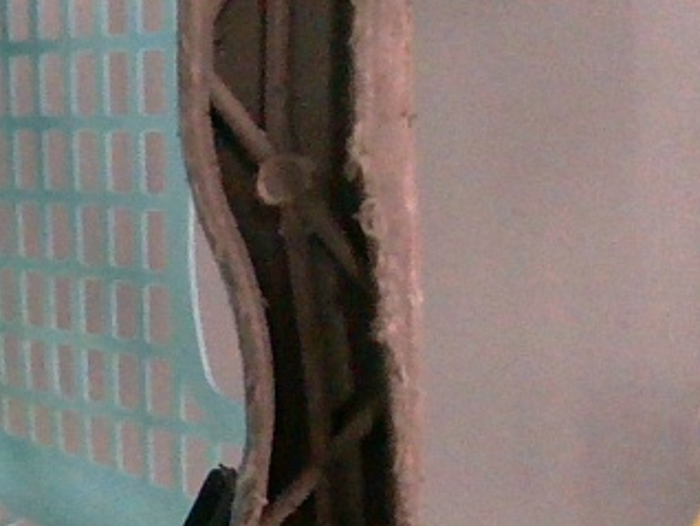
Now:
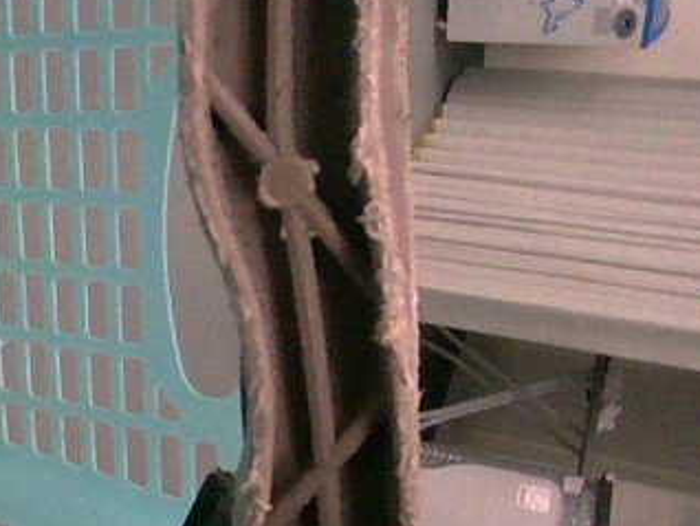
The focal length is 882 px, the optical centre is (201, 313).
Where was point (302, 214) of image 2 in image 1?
moved
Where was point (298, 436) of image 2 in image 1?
moved
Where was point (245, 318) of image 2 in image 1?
moved
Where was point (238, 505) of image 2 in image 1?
on the gripper
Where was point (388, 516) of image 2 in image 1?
on the gripper
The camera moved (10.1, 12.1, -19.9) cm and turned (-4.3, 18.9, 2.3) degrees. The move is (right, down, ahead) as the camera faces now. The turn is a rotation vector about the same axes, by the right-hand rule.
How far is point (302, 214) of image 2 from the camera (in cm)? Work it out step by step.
Same point in image 1: it moved, so can't triangulate
Depth: about 7.5 cm
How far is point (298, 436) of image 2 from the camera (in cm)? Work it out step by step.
Same point in image 1: it moved, so can't triangulate
Depth: about 7.5 cm
